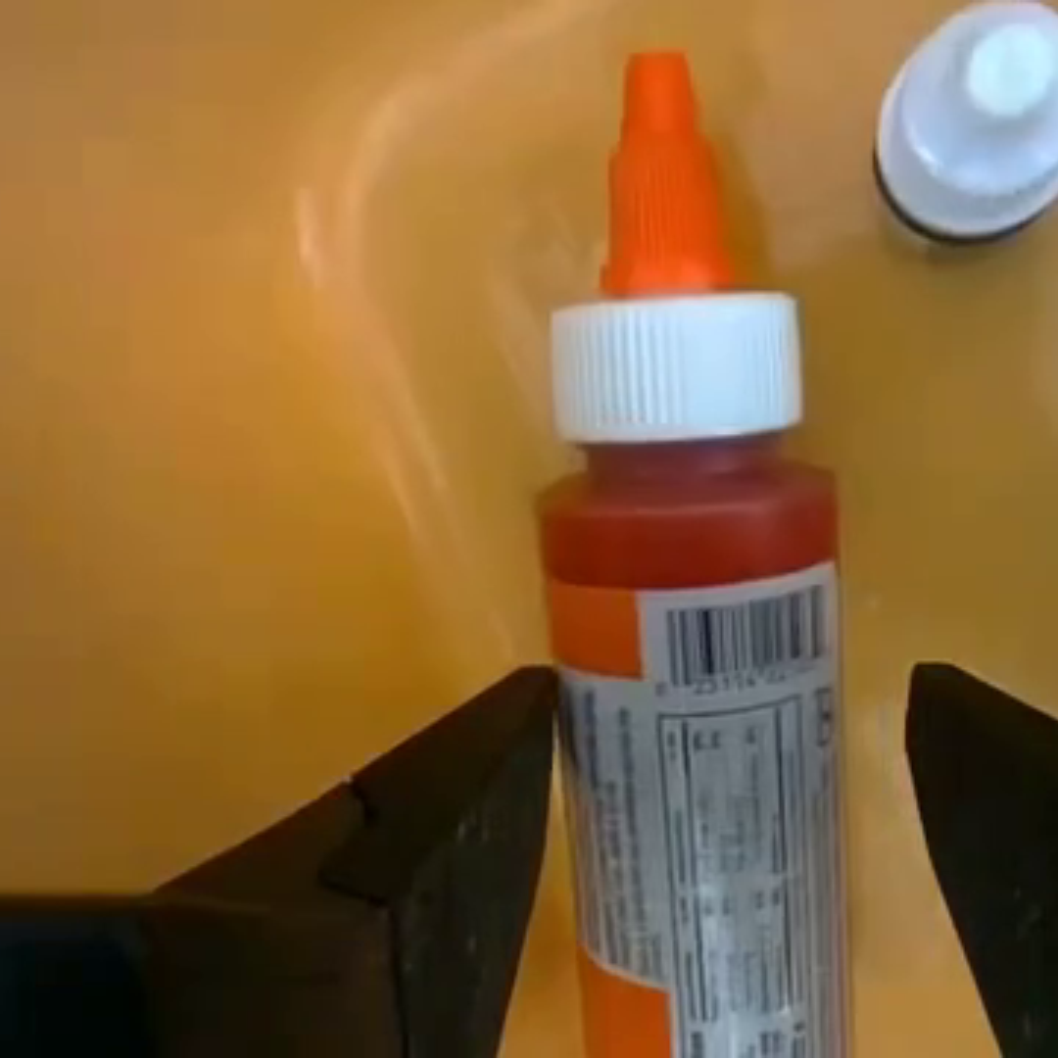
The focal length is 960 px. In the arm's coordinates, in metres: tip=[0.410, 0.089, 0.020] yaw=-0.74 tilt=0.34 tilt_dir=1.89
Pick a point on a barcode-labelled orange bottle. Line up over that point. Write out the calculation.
Barcode-labelled orange bottle: at (686, 636)
Where the gripper would land: (743, 705)
Offset right in the picture ≈ -0.003 m
Offset up in the picture ≈ 0.012 m
Picture right, in the arm's axes = (cos(yaw), sin(yaw)) = (cos(-0.74), sin(-0.74)) = (0.738, -0.674)
Picture up, in the arm's axes = (-sin(yaw), cos(yaw)) = (0.674, 0.738)
Move = offset right * picture right + offset up * picture up = -0.003 * (0.738, -0.674) + 0.012 * (0.674, 0.738) = (0.006, 0.011) m
Goal = tip + move = (0.410, 0.089) + (0.006, 0.011) = (0.416, 0.100) m
Length of the move = sqrt(0.006^2 + 0.011^2) = 0.013 m
Lined up before the move (within 0.02 m)? 0.013 < 0.02, so yes
